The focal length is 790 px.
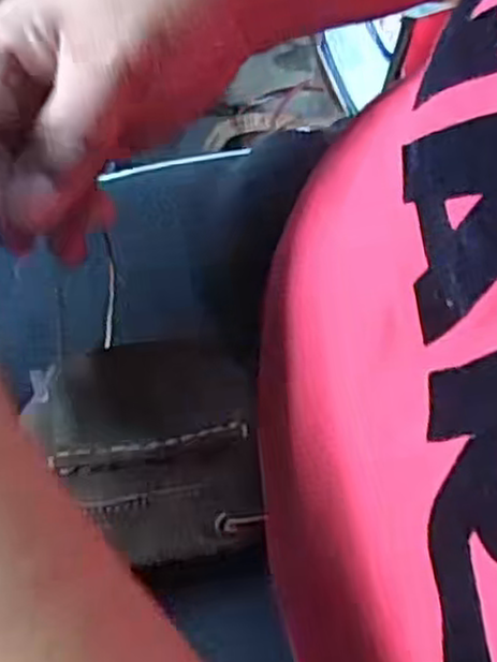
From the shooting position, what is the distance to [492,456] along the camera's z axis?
18.0cm

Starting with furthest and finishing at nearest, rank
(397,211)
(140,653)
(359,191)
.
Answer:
(359,191) > (397,211) > (140,653)

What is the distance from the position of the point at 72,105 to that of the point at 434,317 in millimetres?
124

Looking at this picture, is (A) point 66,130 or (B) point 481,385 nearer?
(B) point 481,385

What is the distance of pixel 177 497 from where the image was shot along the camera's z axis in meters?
0.301

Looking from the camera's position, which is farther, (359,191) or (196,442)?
(196,442)

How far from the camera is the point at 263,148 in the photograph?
39.5 centimetres

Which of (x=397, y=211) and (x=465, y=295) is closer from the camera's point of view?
(x=465, y=295)

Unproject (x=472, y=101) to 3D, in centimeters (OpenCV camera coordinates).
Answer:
(5.4, -5.6, 18.8)

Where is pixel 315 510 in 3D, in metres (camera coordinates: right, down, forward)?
(0.021, 0.058, 0.266)

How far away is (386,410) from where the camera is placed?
219 millimetres

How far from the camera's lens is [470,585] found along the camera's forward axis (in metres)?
0.174

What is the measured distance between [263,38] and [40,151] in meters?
0.103

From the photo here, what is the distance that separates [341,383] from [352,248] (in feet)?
0.136

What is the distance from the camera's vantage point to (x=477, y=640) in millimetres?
171

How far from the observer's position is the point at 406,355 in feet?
0.709

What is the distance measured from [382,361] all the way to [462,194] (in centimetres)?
5.4

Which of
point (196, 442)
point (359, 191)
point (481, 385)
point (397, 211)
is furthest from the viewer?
point (196, 442)

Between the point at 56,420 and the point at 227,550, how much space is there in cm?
8.0

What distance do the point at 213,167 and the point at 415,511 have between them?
0.817 feet

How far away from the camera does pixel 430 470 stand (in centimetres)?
19.7

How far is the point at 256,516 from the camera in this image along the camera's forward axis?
1.014ft

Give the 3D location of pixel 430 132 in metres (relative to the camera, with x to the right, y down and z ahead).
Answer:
(0.048, -0.053, 0.207)
